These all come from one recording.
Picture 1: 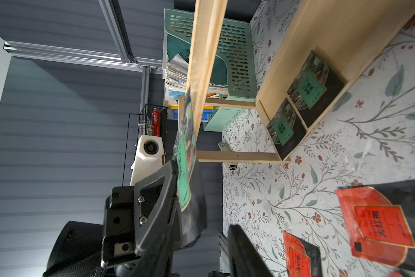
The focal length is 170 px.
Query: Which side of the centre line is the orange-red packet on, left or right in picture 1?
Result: right
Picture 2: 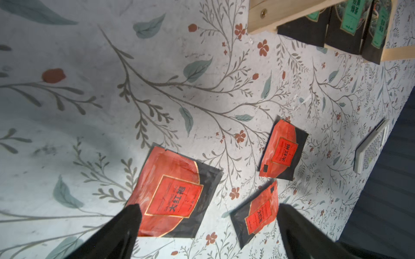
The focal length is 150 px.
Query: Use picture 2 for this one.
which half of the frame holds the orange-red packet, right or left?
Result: right
